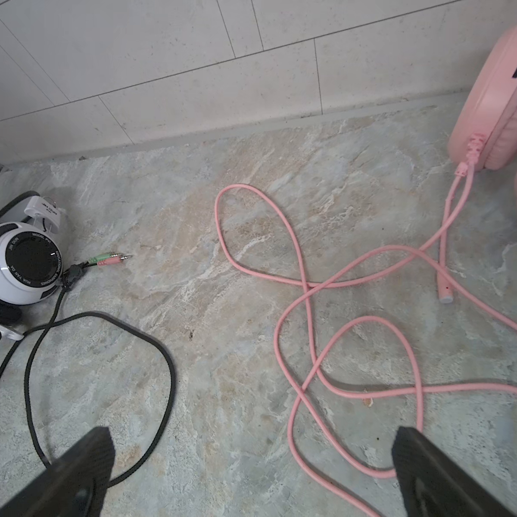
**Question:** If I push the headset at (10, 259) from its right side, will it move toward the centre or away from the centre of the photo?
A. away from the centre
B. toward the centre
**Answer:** A

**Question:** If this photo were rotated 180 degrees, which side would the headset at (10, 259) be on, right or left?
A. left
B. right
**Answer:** B

